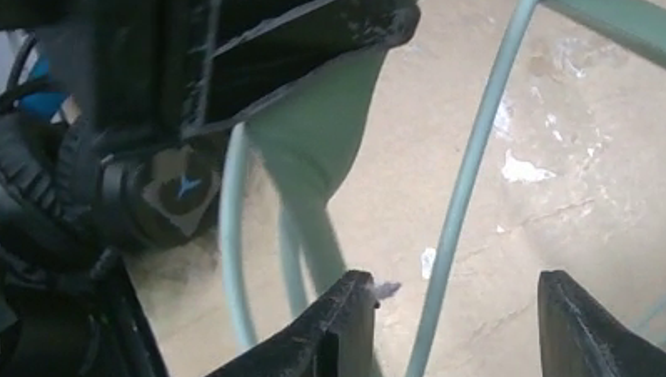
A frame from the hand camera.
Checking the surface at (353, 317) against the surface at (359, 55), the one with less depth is the surface at (353, 317).
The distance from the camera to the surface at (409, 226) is 41.4 centimeters.
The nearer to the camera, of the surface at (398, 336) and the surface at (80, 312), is the surface at (398, 336).
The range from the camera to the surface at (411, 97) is 43.7 centimeters.
